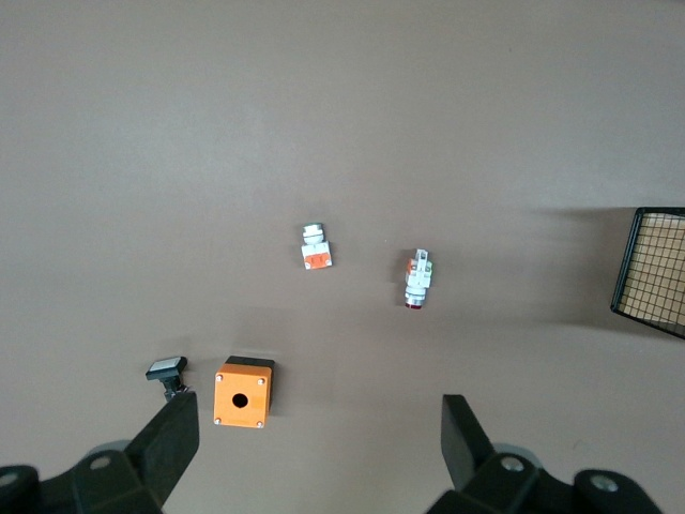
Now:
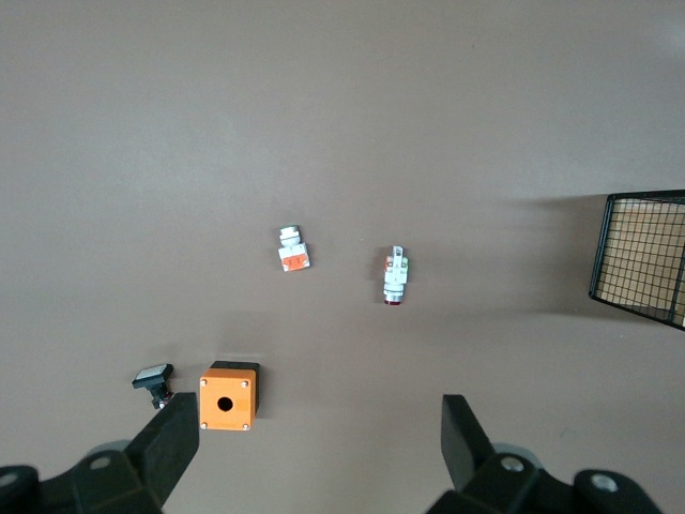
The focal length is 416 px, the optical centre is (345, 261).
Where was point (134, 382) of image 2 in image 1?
[147, 374]
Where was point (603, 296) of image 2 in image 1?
[625, 310]
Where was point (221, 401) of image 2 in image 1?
[235, 397]
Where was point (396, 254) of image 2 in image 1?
[420, 257]
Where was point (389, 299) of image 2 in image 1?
[410, 302]
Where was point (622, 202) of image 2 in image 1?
[651, 217]
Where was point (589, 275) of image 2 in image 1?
[612, 288]
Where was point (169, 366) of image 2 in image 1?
[183, 359]
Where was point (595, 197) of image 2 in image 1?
[624, 210]
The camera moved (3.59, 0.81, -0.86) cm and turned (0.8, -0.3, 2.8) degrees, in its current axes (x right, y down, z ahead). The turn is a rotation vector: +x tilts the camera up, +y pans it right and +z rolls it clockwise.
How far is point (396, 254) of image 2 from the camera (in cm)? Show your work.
In image 1: (420, 257)
Lens distortion: small
Corrected for the turn = (420, 257) rotated by (-0.8, 0.3, -2.8) degrees = (422, 259)
Shift in x = 422 - 396 = 26 px
Pixels from centre = 422 - 345 = 77 px
Depth = (focal length · move right - pixels from centre · move ahead) / shift = (416 · 3.59 - 77 · (-0.86)) / 26 = (1493.44 - (-66.22)) / 26 = 1559.66 / 26 = 60.0 cm
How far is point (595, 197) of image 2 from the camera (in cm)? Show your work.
In image 1: (624, 210)
Lens distortion: small
Corrected for the turn = (624, 210) rotated by (-0.8, 0.3, -2.8) degrees = (624, 202)
Shift in x = 624 - 595 = 29 px
Pixels from centre = 624 - 345 = 279 px
Depth = (focal length · move right - pixels from centre · move ahead) / shift = (416 · 3.59 - 279 · (-0.86)) / 29 = (1493.44 - (-239.94)) / 29 = 1733.38 / 29 = 59.8 cm
